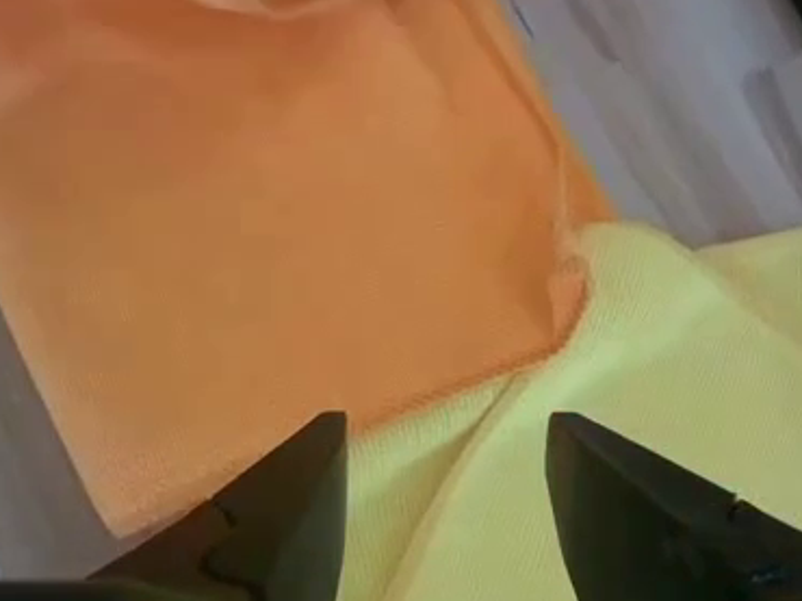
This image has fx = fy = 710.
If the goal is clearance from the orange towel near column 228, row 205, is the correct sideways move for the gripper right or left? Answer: right
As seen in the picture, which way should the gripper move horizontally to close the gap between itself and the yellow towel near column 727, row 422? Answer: right
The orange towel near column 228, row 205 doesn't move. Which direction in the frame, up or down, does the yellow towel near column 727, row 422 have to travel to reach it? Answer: up
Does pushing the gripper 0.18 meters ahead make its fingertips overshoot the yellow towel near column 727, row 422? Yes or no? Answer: yes
